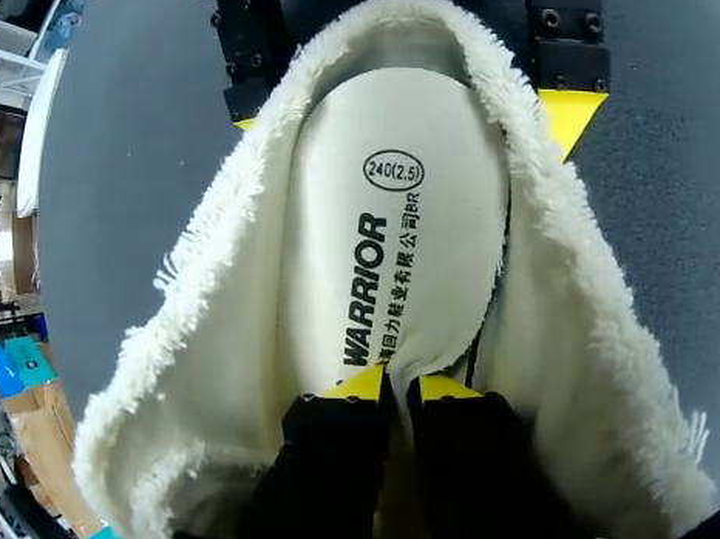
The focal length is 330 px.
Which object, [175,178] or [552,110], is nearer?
[552,110]

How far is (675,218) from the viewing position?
79mm

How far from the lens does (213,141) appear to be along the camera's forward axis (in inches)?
5.38

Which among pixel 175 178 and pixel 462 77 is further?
pixel 175 178

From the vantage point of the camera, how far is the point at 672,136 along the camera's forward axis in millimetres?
75

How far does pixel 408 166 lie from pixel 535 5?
0.057 meters

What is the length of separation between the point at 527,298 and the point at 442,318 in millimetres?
26

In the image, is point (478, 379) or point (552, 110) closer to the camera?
point (552, 110)

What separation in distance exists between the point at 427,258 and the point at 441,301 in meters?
0.013

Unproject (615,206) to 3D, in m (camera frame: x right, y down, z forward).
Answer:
(0.090, -0.021, 0.088)

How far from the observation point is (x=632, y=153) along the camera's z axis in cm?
8.3

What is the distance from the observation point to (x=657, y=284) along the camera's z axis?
0.084 meters

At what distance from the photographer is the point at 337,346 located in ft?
0.330

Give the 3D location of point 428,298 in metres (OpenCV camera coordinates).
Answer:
(0.018, 0.008, 0.086)

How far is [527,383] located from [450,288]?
0.033 m

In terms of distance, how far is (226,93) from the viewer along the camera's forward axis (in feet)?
0.313

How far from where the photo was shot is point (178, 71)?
0.474 feet
